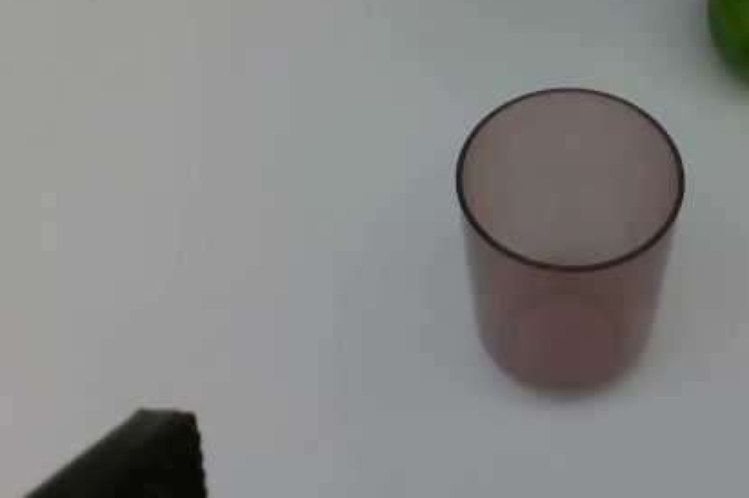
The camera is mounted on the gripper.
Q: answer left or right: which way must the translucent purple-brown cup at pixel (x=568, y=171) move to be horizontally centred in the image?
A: left
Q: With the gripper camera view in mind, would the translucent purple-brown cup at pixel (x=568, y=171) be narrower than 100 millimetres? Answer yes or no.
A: yes
